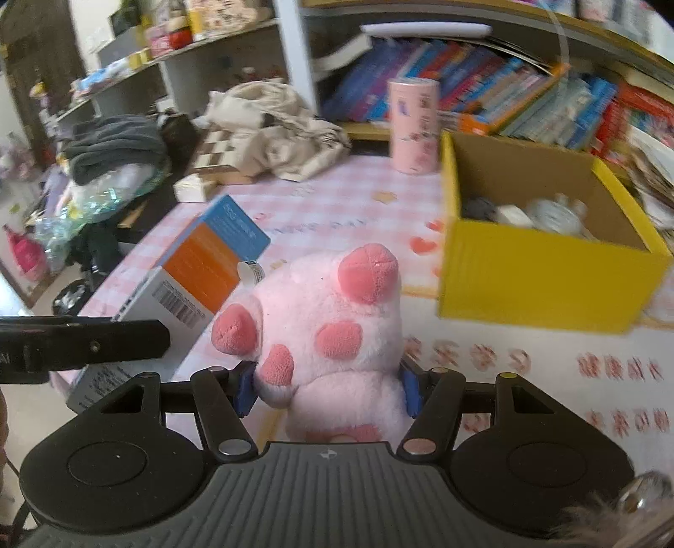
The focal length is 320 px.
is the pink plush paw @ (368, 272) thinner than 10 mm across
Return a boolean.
false
